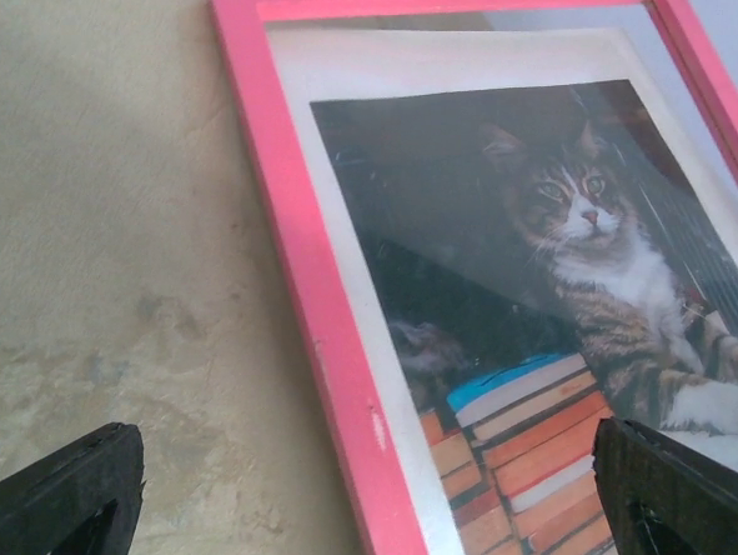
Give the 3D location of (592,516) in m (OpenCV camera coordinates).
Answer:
(0.117, 0.125, 0.254)

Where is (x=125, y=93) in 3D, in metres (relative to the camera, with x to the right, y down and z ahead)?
(-0.107, -0.081, 0.211)

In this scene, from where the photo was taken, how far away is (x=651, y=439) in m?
0.08

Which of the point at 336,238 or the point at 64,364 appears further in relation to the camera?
the point at 336,238

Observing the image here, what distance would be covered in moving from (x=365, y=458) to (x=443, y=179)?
169 mm

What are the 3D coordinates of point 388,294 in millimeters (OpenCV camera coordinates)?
(10, 9, 256)

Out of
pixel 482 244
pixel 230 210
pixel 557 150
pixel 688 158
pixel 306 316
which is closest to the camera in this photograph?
pixel 306 316

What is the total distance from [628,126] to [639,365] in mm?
179

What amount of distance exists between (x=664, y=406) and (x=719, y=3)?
1.510ft

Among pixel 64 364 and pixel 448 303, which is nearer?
pixel 64 364

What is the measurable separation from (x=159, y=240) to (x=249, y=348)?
0.06 metres

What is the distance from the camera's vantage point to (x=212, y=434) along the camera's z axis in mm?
207

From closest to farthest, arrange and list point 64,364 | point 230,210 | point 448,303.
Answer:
point 64,364, point 230,210, point 448,303

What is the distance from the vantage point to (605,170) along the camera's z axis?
337 mm

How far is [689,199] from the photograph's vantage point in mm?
354

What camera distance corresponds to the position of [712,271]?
0.34 m

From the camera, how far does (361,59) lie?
29.8 centimetres

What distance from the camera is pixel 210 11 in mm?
257

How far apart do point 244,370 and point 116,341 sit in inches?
2.31

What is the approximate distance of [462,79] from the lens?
0.32 m

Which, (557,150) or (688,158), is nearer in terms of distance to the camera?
(557,150)

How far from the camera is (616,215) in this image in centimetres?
32.7

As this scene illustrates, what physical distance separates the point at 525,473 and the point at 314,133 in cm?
21.2
